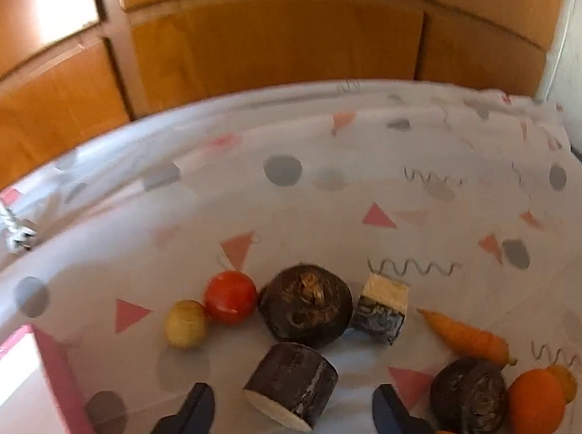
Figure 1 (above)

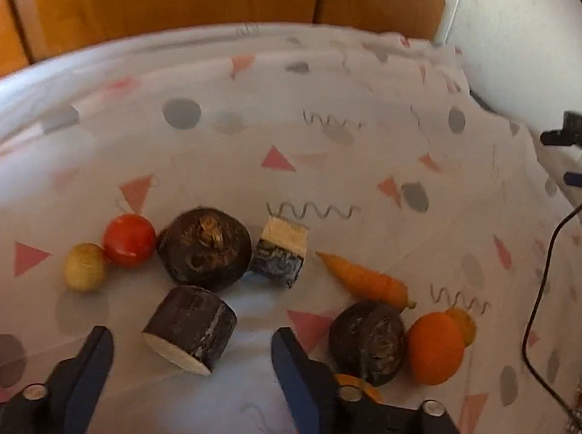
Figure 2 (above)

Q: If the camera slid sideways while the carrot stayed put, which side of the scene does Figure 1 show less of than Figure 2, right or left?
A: right
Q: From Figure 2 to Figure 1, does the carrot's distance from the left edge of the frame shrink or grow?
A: grow
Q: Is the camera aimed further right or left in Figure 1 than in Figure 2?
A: left
